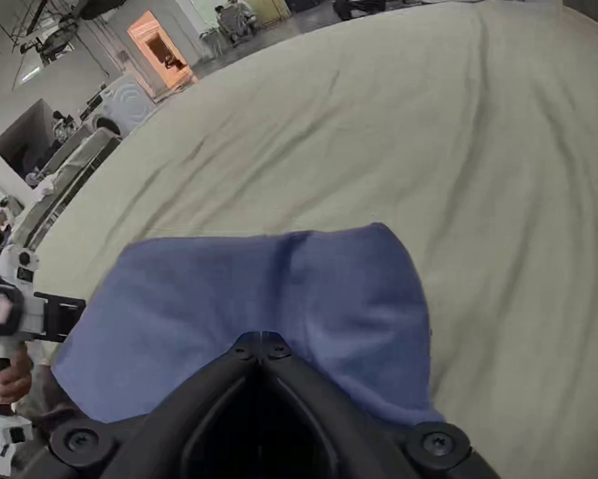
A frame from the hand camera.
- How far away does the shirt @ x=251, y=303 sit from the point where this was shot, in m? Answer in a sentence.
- The camera sees the shirt @ x=251, y=303 at a depth of 0.147 metres.
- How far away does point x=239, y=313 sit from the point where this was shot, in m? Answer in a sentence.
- The camera sees point x=239, y=313 at a depth of 0.146 metres.
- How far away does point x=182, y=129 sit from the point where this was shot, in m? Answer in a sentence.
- The camera sees point x=182, y=129 at a depth of 0.527 metres.
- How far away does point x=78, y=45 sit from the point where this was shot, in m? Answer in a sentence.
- The camera sees point x=78, y=45 at a depth of 4.093 metres.
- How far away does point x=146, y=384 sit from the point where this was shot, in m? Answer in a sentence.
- The camera sees point x=146, y=384 at a depth of 0.130 metres.
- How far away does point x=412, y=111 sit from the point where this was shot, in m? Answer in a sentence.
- The camera sees point x=412, y=111 at a depth of 0.237 metres.
